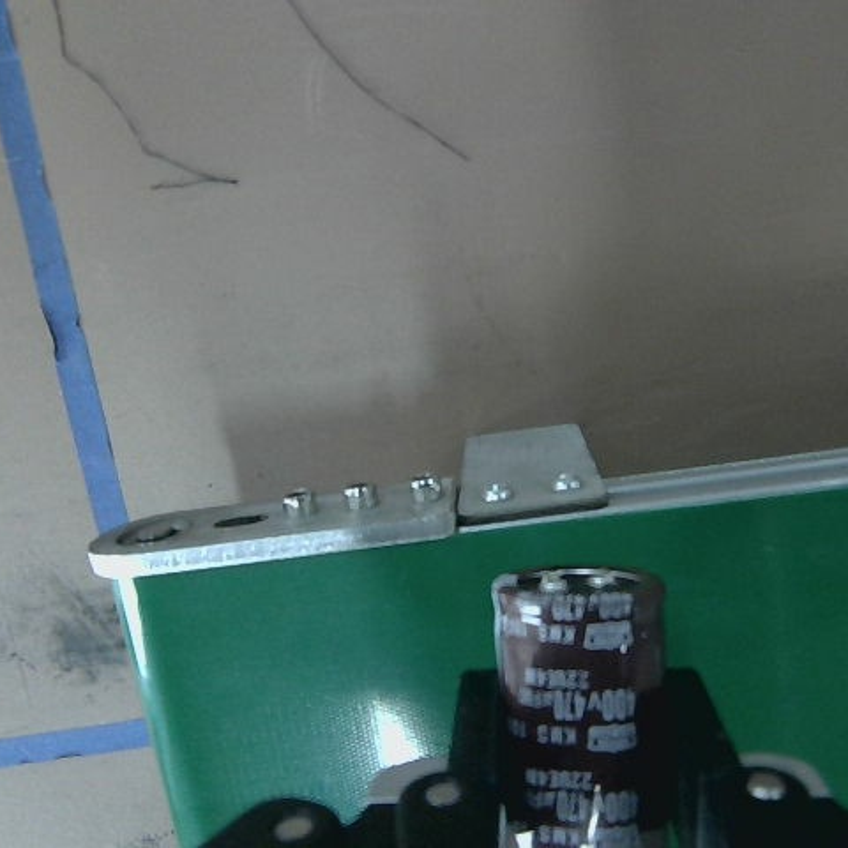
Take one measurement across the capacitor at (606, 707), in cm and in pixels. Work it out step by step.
Actual size ≈ 2.7 cm
Edge pixels: (504, 711), (665, 705)
Size in the image = √((665 - 504)² + (711 - 705)²) = 161 px
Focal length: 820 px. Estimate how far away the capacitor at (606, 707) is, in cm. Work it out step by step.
Depth = focal length × actual size / size in the image = 820 × 2.7 / 161 = 13.8 cm
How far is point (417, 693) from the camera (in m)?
0.188
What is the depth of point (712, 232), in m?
0.234
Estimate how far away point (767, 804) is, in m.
0.109
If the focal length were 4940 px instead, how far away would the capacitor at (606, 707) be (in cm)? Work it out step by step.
Depth = focal length × actual size / size in the image = 4940 × 2.7 / 161 = 82.8 cm
